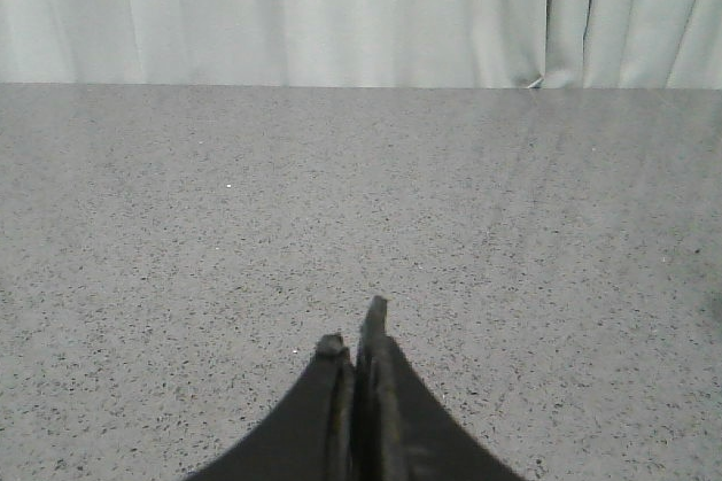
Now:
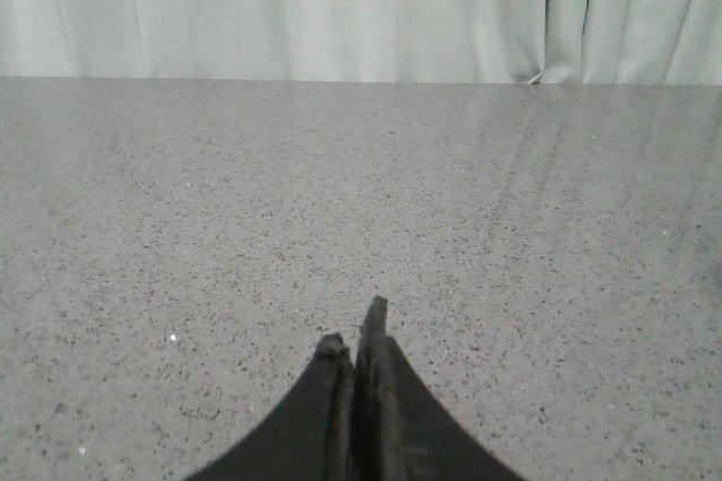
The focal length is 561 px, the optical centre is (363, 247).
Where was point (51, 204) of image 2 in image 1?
[47, 230]
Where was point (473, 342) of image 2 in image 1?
[471, 384]
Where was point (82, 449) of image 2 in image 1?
out of view
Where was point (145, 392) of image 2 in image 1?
[144, 442]
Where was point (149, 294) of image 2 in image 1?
[147, 332]
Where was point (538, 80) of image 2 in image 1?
[539, 85]
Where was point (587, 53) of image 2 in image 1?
[588, 57]
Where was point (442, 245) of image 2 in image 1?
[441, 274]
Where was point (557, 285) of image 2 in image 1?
[555, 319]
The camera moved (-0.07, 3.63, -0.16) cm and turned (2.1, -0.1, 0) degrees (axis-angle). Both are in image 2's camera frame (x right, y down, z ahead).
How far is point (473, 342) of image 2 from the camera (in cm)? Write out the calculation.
Match in image 1: (471, 384)
Lens distortion: small
Without the rotation = (471, 384) rotated by (-2.1, 0.1, 0) degrees = (473, 406)
Disparity in y = 406 − 342 = 64 px
Pixels from centre = 406 − 247 = 159 px
Depth = (focal length × move down − pixels from centre × move ahead) ÷ disparity = (561 × 3.63 − 159 × (-0.16)) ÷ 64 = (2036.43 − (-25.44)) ÷ 64 = 2061.87 ÷ 64 = 32.2 cm
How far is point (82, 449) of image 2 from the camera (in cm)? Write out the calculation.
Match in image 1: out of view, so can't triangulate
Depth by eye ≈ 25.6 cm
